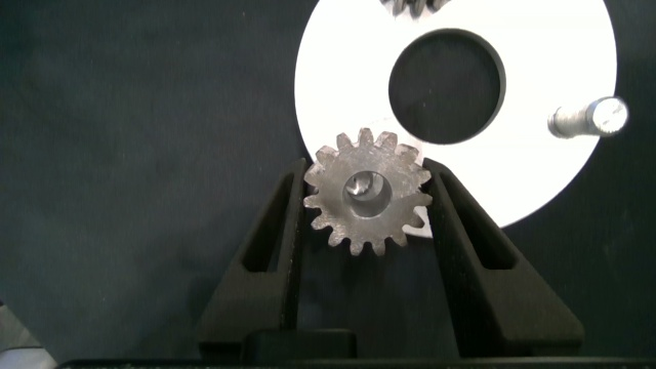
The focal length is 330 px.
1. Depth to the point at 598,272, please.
15.5 cm
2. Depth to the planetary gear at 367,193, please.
11.6 cm
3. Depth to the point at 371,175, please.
11.7 cm
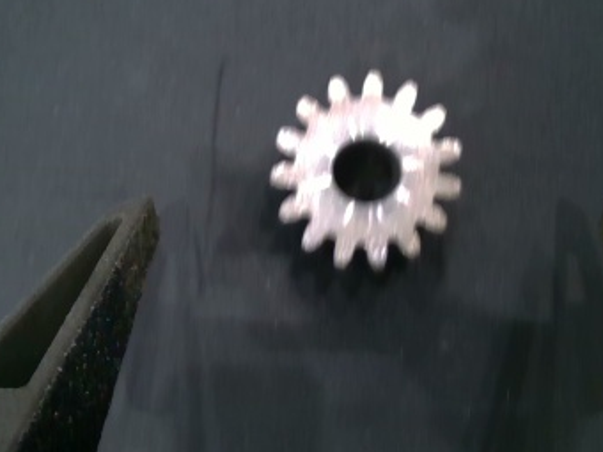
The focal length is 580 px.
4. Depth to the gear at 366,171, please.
13.9 cm
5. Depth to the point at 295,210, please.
13.2 cm
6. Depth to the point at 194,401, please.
16.1 cm
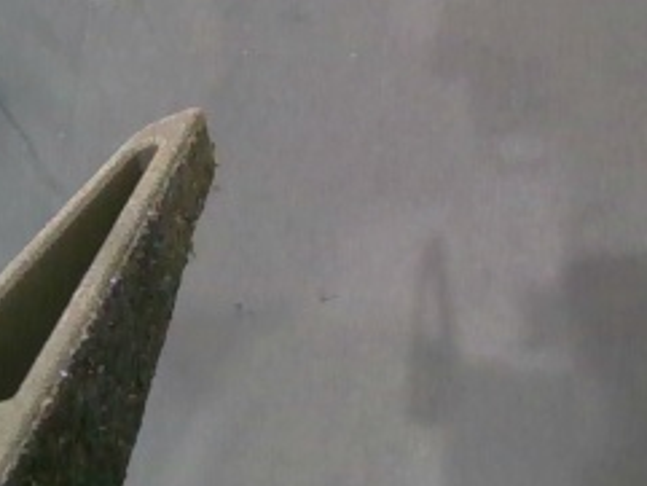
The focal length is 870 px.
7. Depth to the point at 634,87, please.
29.1 cm
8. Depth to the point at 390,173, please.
31.6 cm
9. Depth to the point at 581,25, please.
29.6 cm
